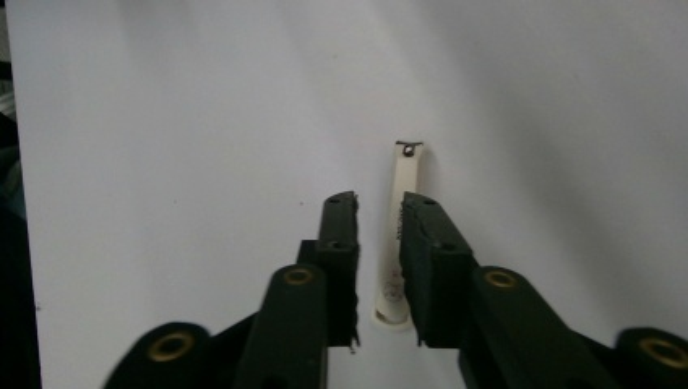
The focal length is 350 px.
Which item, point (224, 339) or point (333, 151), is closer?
point (224, 339)

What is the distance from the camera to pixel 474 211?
0.468 feet

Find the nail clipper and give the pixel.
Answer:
[393,239]

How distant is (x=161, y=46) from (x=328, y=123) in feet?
0.38

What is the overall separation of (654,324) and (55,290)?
24.9 cm

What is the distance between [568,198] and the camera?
138mm

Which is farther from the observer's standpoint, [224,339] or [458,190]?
[458,190]

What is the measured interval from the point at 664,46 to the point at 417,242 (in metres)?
0.15

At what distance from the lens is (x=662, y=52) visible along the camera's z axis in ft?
0.48

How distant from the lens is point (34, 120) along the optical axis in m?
0.20

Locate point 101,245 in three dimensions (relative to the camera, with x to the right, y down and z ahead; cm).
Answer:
(-11.7, 2.5, 17.0)

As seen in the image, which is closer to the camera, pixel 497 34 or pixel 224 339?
pixel 224 339

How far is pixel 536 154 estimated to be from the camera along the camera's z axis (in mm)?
145

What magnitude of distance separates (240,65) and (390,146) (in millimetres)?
93

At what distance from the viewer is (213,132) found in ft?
0.58

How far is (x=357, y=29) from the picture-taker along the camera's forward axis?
0.587 ft

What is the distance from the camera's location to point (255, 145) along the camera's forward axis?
0.17 meters

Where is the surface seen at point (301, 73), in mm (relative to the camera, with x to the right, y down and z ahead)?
(-21, -61, 177)
